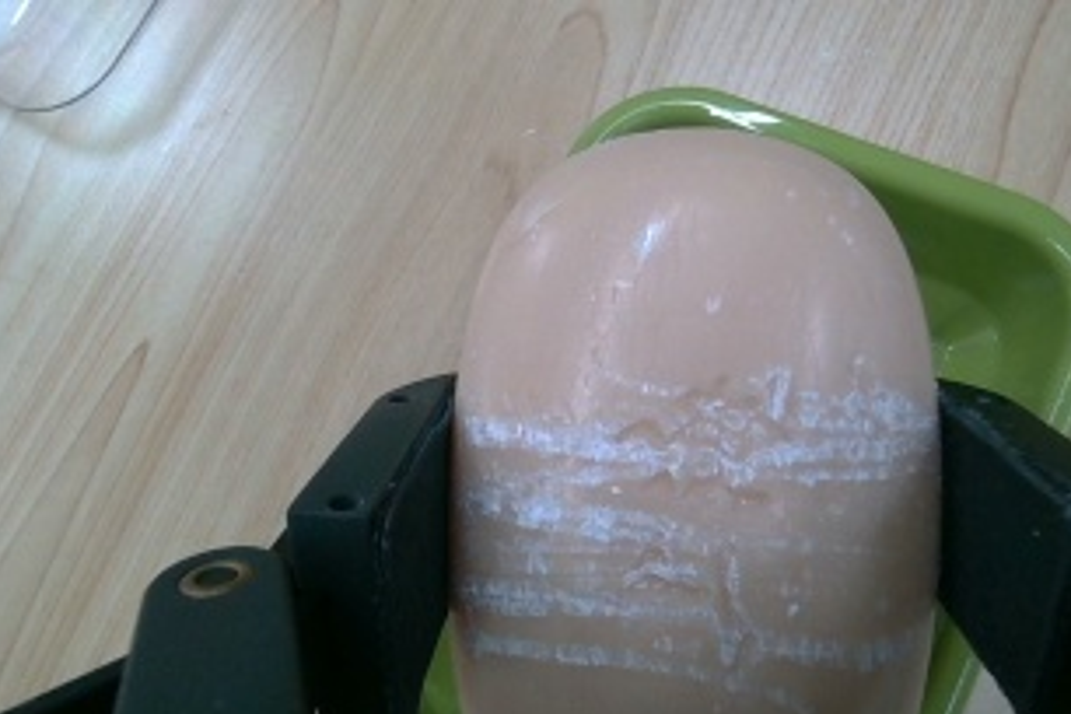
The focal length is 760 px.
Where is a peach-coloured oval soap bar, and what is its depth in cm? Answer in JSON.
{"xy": [694, 572], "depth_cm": 7.2}
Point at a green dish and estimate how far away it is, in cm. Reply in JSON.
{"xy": [1013, 281], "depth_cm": 12.2}
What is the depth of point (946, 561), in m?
0.084
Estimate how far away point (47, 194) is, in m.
0.191
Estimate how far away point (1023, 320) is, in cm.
12.2
